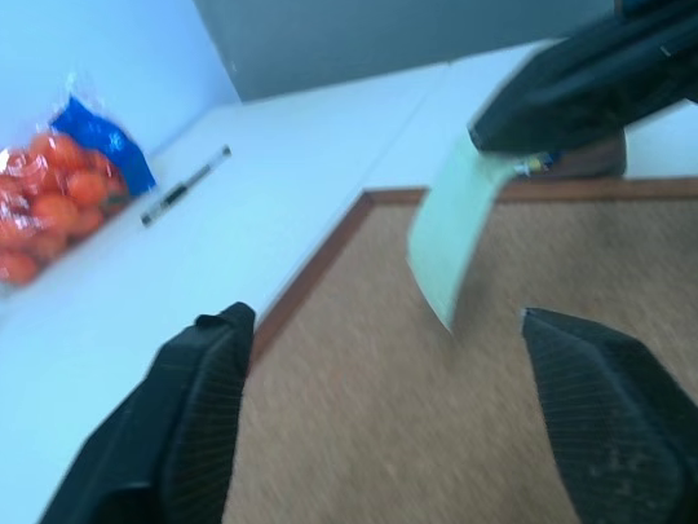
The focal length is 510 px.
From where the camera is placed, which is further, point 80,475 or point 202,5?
point 202,5

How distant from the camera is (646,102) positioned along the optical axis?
0.138 m

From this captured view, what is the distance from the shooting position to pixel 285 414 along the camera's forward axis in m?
0.229

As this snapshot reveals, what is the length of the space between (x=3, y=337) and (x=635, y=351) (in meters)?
0.495

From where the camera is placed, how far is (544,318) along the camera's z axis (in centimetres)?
9.8

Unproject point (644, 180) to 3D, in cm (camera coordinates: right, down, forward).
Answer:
(15.5, -4.3, 26.8)

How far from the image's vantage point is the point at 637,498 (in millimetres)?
65

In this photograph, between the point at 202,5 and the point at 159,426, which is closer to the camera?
the point at 159,426

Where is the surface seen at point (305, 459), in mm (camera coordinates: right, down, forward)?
(-17, 81, 205)

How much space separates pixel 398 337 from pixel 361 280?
0.057 m

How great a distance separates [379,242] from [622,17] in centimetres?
18.7

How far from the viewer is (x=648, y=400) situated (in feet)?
0.219

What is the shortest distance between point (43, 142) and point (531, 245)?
1.661 feet

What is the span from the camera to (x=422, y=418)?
0.201 meters

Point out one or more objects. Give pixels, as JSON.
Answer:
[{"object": "pale green note", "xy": [456, 228]}]

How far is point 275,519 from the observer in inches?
7.39

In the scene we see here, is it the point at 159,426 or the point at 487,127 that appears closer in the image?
the point at 159,426

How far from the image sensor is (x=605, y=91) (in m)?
0.136
